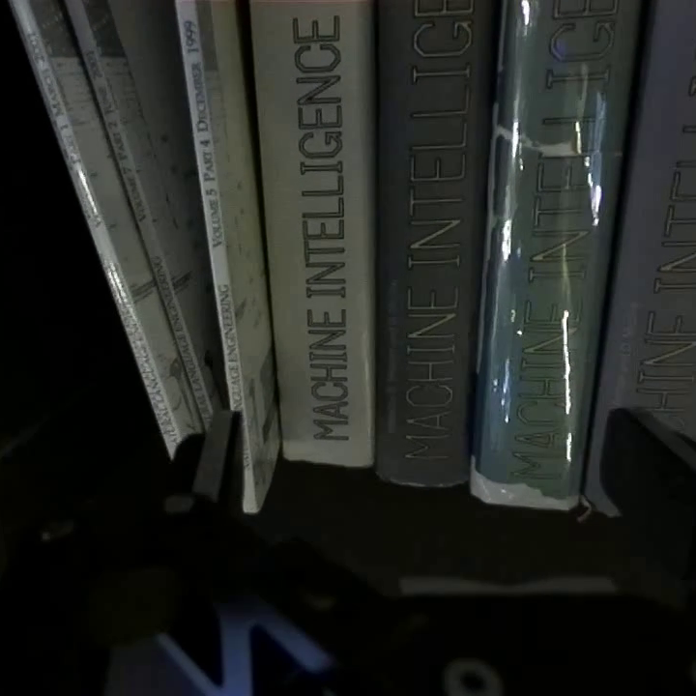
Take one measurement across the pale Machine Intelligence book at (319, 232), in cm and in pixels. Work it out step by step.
Physical size ≈ 4.0 cm
Edges: (266, 234), (373, 232)
Size in pixels = √((373 - 266)² + (234 - 232)²) = 107 px
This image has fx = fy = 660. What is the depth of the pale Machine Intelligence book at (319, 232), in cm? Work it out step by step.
Distance from the camera = focal length · physical size / size in pixels = 660 · 4.0 / 107 = 24.7 cm
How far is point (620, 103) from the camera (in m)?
0.208
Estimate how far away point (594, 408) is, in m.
0.254
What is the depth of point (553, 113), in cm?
21.0
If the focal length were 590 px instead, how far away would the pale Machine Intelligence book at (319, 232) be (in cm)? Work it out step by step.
Distance from the camera = focal length · physical size / size in pixels = 590 · 4.0 / 107 = 22.1 cm
